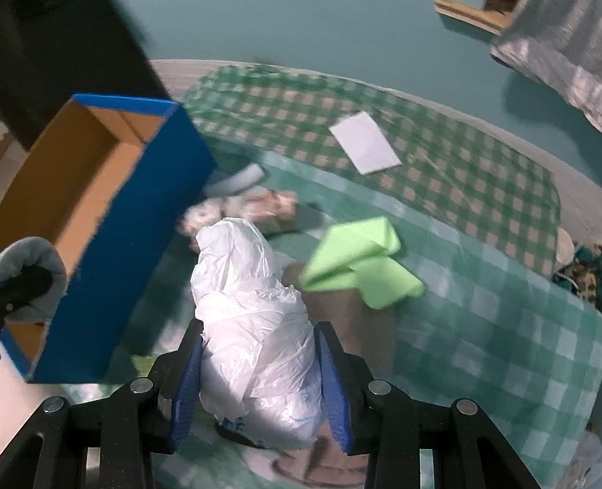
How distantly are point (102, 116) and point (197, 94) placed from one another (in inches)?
25.00

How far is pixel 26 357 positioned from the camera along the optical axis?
0.192m

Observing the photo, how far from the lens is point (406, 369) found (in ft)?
0.841

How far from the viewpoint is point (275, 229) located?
298mm

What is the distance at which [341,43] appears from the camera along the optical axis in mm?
672

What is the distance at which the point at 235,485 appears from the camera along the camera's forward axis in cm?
22.3

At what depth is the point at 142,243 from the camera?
0.275 m

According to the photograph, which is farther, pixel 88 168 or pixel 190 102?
pixel 190 102

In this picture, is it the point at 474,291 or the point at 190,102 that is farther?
the point at 190,102

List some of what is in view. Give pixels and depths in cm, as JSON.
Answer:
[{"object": "crumpled white plastic bag", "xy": [253, 324], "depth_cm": 9.7}, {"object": "lime green cloth", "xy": [362, 260], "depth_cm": 26.1}, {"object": "green checked table", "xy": [495, 329], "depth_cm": 26.0}, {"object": "white paper sheet", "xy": [364, 144], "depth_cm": 73.6}]

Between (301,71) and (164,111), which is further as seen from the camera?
(301,71)

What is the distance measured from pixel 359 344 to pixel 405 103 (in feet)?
2.397

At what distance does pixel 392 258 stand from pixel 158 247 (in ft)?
0.809

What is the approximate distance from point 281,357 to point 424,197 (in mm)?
685

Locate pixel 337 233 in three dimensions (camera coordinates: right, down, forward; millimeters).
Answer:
(32, -9, 260)

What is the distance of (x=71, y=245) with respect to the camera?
338mm

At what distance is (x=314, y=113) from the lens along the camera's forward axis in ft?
2.661

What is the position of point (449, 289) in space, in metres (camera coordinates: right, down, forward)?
(0.152, 0.044, 0.281)
